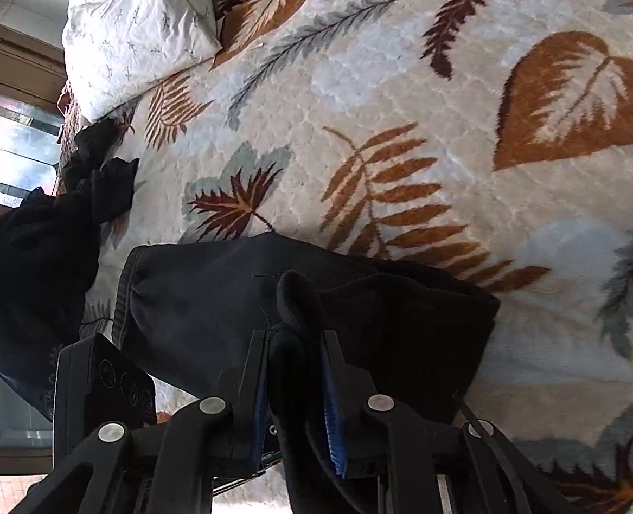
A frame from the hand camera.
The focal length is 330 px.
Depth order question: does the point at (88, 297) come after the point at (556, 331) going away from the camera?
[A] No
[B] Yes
B
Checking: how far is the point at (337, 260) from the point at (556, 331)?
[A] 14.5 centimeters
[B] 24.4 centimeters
A
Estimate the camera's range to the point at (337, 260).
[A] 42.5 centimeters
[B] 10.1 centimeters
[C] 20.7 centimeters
C
